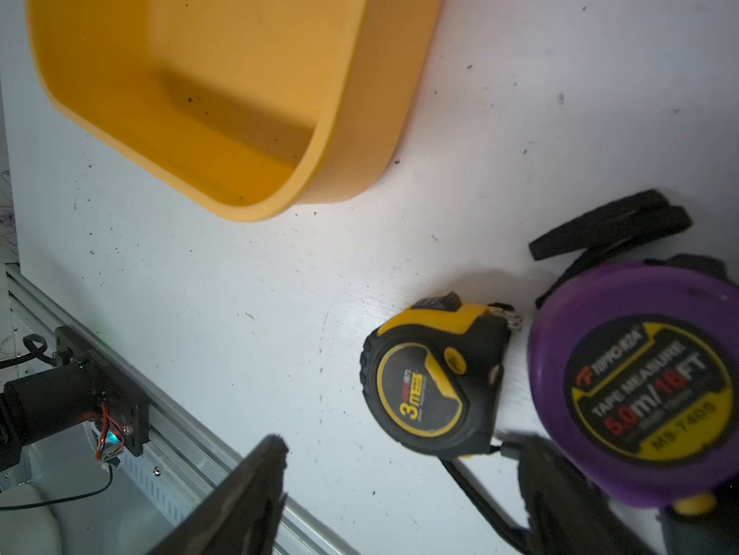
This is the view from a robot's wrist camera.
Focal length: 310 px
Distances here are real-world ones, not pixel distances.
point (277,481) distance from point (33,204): 54.4 centimeters
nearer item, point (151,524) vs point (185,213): point (185,213)
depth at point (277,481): 9.5 centimeters
